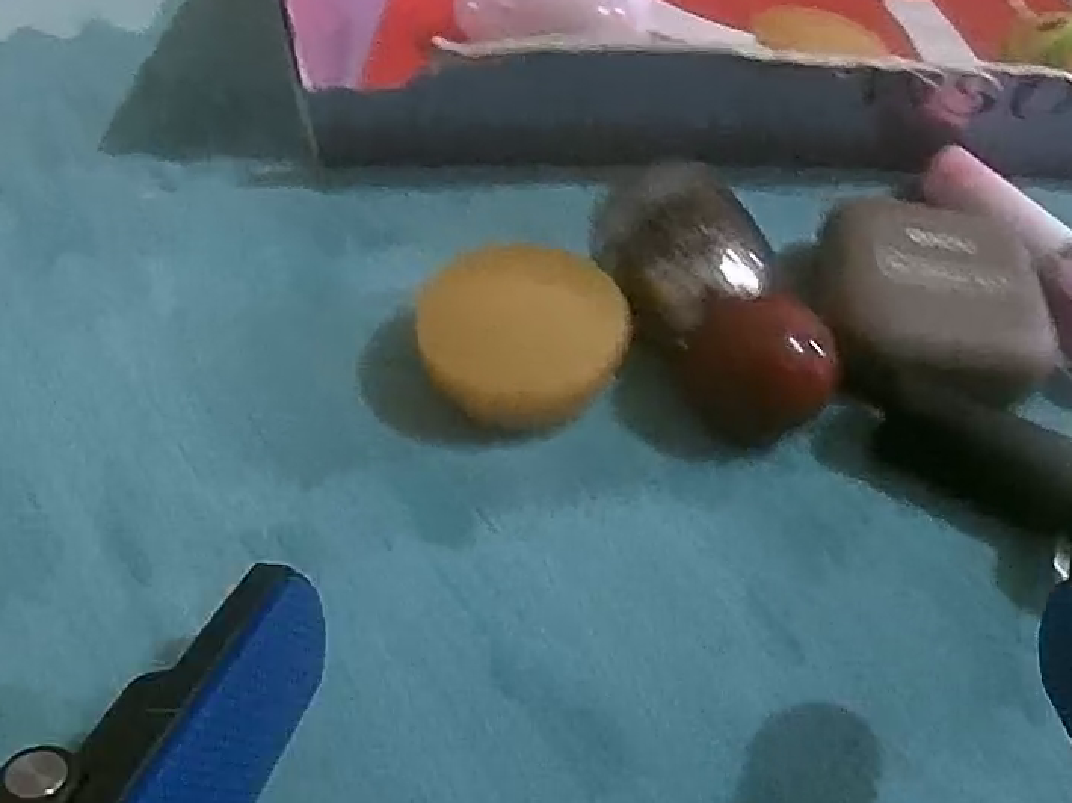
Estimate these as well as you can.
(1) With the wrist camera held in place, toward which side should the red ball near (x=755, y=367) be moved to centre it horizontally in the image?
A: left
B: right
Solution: A
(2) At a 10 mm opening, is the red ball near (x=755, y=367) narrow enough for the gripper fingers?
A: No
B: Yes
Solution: A
